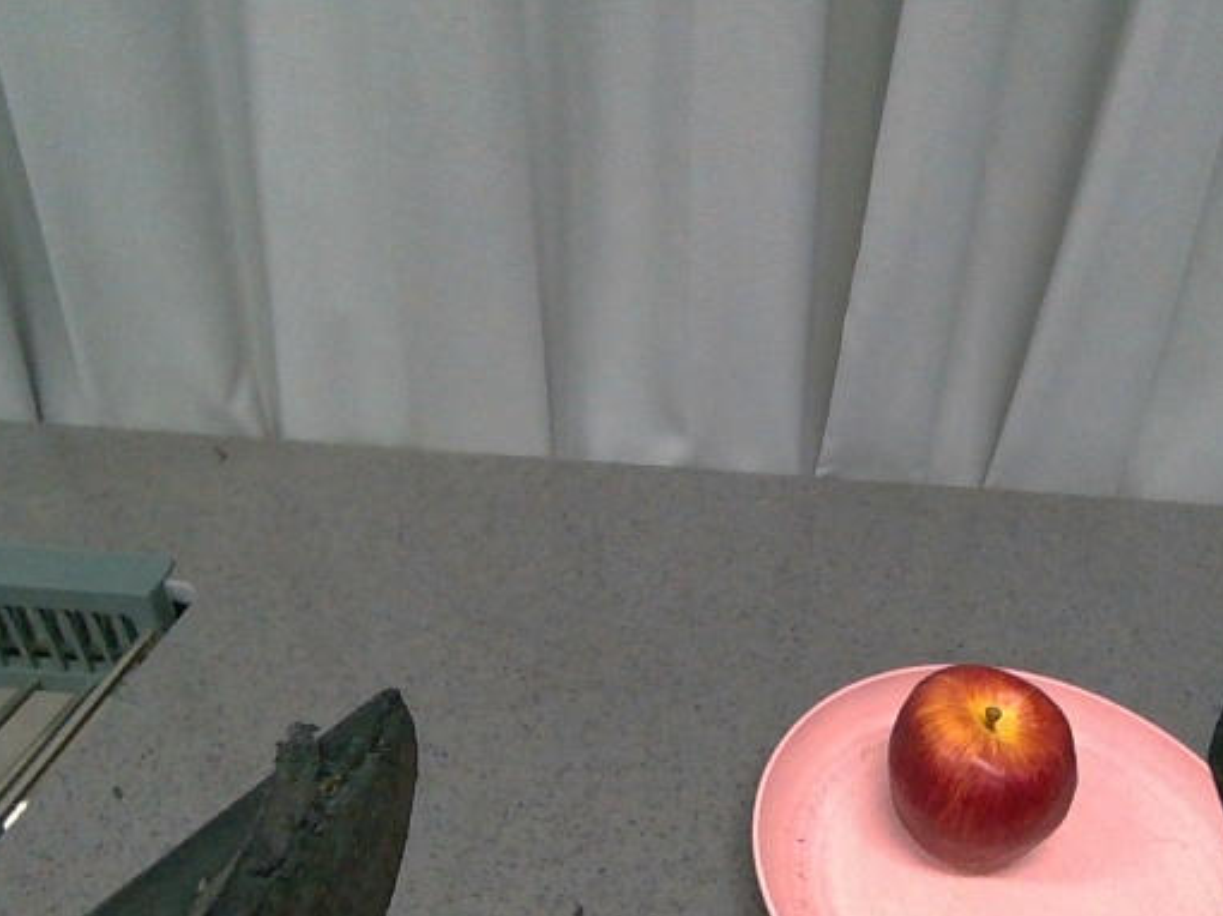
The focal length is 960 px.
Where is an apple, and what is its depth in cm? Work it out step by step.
Pixel: (981, 746)
Edge pixels: (981, 665), (981, 871)
Span in the image = 871 − 665 = 206 px
True span ≈ 8.6 cm
Depth = focal length × true span ÷ span in the image = 960 × 8.6 ÷ 206 = 40.1 cm
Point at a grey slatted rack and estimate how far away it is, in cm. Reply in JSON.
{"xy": [49, 622], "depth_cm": 56.4}
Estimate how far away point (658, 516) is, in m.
0.659
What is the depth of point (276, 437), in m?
0.724
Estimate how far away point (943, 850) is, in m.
0.398
